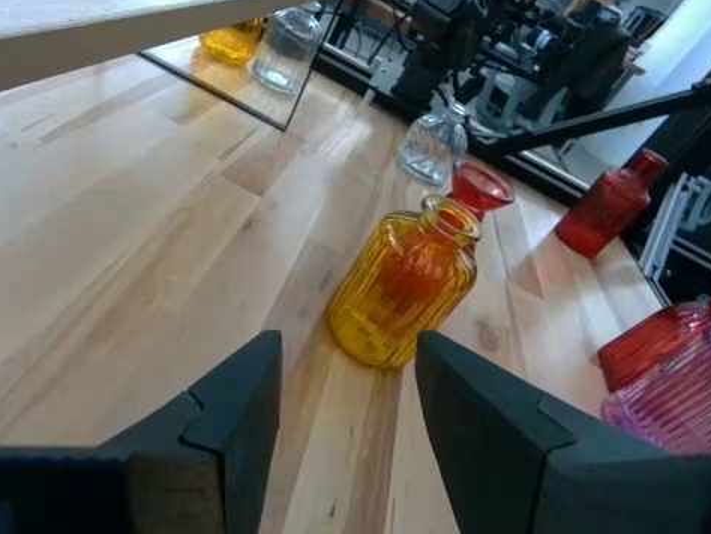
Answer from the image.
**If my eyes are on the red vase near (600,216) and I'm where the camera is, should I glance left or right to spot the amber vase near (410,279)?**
left

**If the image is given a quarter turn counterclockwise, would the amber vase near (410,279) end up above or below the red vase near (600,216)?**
below

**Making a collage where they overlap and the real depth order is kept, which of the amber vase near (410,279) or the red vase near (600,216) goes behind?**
the red vase

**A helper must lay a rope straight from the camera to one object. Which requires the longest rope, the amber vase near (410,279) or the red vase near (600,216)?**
the red vase

